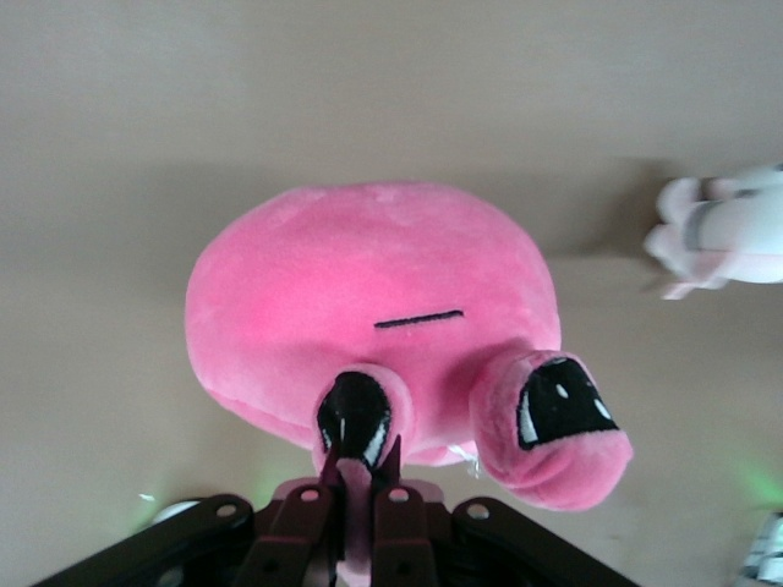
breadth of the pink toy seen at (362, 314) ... 5.9 inches
